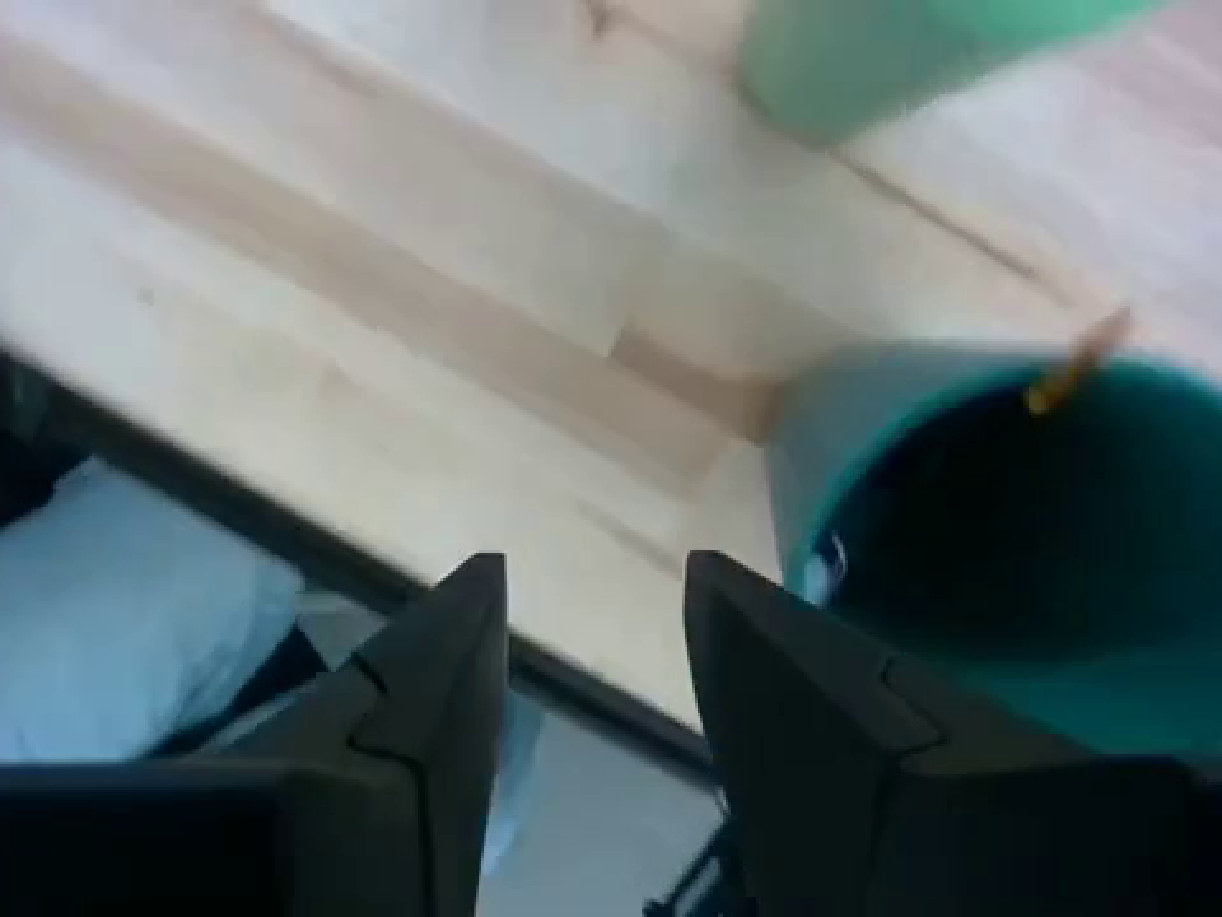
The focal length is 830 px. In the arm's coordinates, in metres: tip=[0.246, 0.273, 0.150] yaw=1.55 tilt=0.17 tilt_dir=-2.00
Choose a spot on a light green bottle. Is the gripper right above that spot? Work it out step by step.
Light green bottle: at (849, 59)
Spot straight below the gripper: (649, 368)
Offset right in the picture ≈ 0.036 m
Offset up in the picture ≈ 0.076 m
Picture right, in the arm's axes = (cos(yaw), sin(yaw)) = (cos(1.55), sin(1.55)) = (0.021, 1.000)
Picture up, in the arm's axes = (-sin(yaw), cos(yaw)) = (-1.000, 0.021)
Move = offset right · picture right + offset up · picture up = 0.036 · (0.021, 1.000) + 0.076 · (-1.000, 0.021) = (-0.075, 0.038) m
Goal = tip + move = (0.246, 0.273) + (-0.075, 0.038) = (0.171, 0.311) m
Length of the move = √((-0.075)² + 0.038²) = 0.084 m
Lined up (within 0.02 m)? 0.084 ≥ 0.02, so no
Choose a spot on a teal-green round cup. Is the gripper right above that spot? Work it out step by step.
Teal-green round cup: at (1159, 584)
Spot straight below the gripper: (649, 368)
Offset right in the picture ≈ 0.108 m
Offset up in the picture ≈ -0.025 m
Picture right, in the arm's axes = (cos(yaw), sin(yaw)) = (cos(1.55), sin(1.55)) = (0.021, 1.000)
Picture up, in the arm's axes = (-sin(yaw), cos(yaw)) = (-1.000, 0.021)
Move = offset right · picture right + offset up · picture up = 0.108 · (0.021, 1.000) + (-0.025) · (-1.000, 0.021) = (0.027, 0.107) m
Goal = tip + move = (0.246, 0.273) + (0.027, 0.107) = (0.273, 0.380) m
Length of the move = √(0.027² + 0.107²) = 0.110 m
Lined up (within 0.02 m)? 0.110 ≥ 0.02, so no
